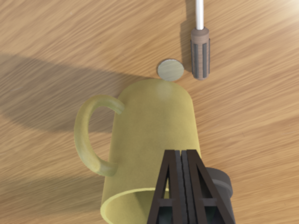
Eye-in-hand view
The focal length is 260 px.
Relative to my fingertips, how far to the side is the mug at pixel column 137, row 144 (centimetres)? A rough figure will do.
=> Left: 2 centimetres
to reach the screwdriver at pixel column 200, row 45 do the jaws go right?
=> Yep
